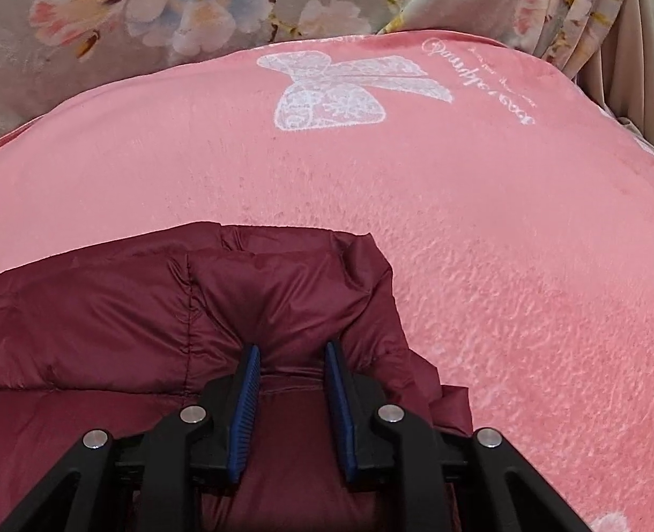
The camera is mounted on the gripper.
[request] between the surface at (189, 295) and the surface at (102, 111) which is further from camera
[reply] The surface at (102, 111).
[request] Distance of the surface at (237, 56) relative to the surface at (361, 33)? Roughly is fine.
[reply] Approximately 210 millimetres.
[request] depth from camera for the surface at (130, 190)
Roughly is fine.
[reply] Approximately 225 millimetres.
